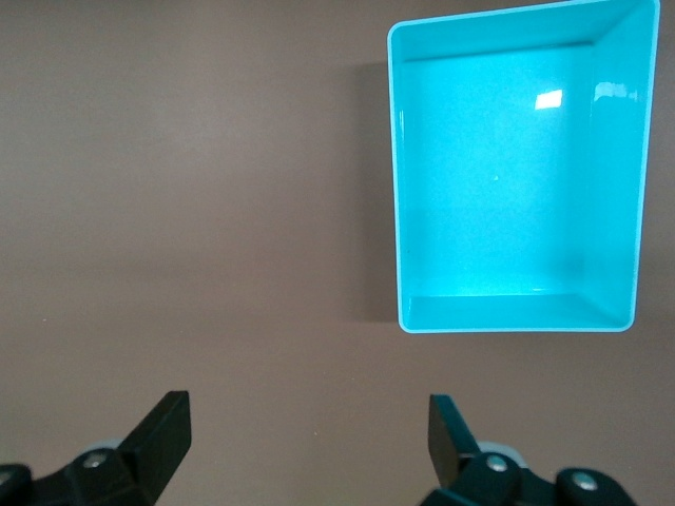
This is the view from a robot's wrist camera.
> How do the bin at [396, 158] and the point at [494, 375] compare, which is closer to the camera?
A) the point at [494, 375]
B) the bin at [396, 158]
B
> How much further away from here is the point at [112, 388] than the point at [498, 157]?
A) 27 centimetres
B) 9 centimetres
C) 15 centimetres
C
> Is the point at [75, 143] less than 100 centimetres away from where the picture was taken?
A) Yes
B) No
A
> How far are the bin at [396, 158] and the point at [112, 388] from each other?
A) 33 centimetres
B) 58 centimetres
B
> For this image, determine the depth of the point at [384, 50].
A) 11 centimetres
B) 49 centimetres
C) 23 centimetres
B
